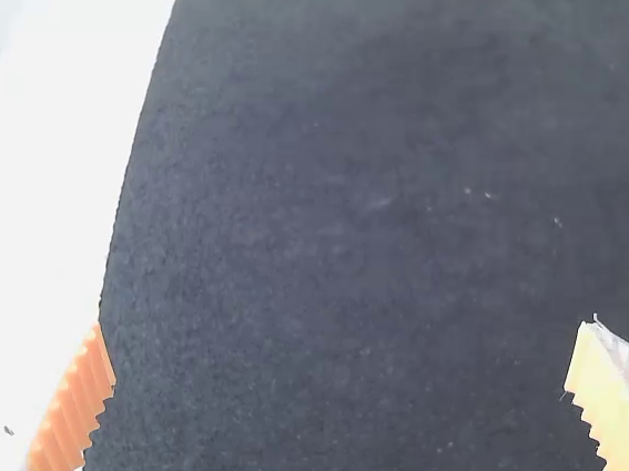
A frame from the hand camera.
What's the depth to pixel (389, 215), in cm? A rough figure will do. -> 46 centimetres
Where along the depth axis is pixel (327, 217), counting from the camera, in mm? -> 468 millimetres
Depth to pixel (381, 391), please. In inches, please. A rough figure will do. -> 15 inches
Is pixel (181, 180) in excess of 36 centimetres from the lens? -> yes
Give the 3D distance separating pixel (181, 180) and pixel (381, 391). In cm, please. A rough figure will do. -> 25 centimetres
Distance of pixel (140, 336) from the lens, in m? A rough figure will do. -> 0.43 metres
